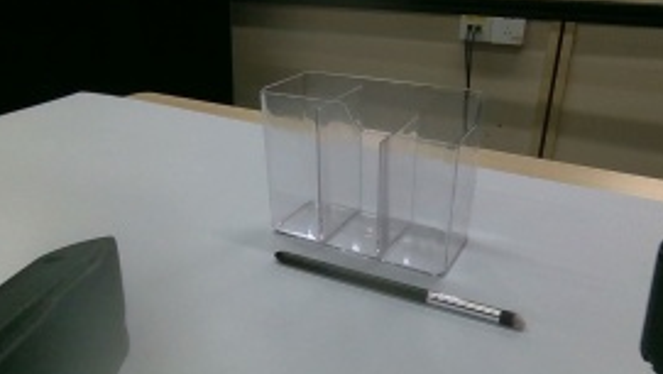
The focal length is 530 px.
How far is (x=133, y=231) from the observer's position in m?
0.38

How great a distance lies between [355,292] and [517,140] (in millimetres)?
1385

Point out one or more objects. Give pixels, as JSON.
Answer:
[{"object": "clear plastic three-compartment holder", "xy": [373, 165]}]

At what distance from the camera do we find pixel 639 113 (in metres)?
1.39

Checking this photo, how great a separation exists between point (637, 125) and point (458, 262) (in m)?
1.31

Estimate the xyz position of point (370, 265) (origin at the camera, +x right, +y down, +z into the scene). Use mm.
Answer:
(25, 49, 331)

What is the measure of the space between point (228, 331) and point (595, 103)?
1.41 metres

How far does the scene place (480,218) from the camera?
1.261ft

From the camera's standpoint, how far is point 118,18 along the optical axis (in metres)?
1.30

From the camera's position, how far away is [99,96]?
2.297ft

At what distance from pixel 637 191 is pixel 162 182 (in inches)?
16.46

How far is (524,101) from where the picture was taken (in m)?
1.52

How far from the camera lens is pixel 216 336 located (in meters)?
0.27

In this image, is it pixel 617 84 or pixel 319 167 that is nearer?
pixel 319 167

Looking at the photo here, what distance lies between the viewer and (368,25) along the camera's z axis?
5.405 feet

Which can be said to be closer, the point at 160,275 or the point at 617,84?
the point at 160,275

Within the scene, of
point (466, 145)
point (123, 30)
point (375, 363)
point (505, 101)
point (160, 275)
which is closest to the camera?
point (375, 363)

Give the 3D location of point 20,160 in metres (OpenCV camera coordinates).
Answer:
(-0.294, -0.025, 0.505)
